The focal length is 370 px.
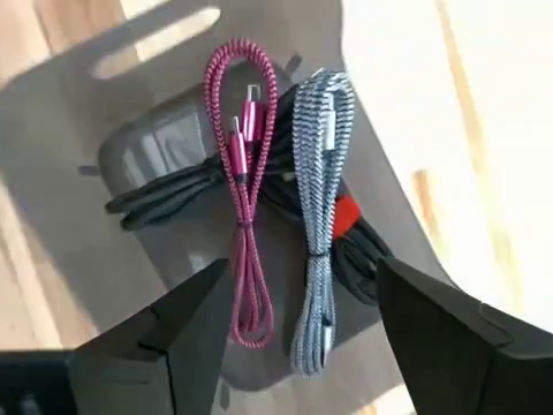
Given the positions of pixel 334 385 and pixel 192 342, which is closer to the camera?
pixel 192 342

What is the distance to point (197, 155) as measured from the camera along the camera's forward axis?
0.203 meters

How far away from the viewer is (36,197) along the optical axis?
0.193m

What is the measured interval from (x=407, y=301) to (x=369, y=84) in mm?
160

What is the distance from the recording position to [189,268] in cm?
20.9

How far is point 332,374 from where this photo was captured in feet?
0.756

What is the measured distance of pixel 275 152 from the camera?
0.581 ft

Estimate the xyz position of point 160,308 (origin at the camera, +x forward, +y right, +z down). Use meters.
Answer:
(0.072, -0.022, 0.020)

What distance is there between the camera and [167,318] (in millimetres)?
67

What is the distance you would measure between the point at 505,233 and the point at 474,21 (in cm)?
13.2

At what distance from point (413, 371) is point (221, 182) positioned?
141 mm

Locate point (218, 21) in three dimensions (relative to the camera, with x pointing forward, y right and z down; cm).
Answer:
(19.7, -3.1, -9.9)

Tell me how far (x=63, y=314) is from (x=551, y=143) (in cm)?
31.0

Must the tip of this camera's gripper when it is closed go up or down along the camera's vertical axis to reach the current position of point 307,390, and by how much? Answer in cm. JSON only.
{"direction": "down", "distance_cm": 9.5}

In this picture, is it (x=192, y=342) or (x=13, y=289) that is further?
(x=13, y=289)

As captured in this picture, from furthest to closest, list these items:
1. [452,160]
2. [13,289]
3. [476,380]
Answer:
[452,160] → [13,289] → [476,380]

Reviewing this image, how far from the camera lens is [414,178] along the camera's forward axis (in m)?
0.224

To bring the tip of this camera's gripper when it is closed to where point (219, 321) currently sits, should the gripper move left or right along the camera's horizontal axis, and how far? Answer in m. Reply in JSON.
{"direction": "left", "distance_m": 0.023}

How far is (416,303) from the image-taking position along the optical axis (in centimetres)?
8.1

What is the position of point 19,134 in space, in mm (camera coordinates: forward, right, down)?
(188, -132, -38)

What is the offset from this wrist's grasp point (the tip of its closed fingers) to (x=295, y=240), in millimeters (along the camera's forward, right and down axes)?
(98, 1, 0)

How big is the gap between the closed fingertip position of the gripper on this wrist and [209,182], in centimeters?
10.3

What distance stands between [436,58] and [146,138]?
0.172 metres

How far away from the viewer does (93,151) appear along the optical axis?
194 mm

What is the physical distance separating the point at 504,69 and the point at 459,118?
4.1cm

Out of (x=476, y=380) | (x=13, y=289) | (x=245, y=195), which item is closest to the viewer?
(x=476, y=380)
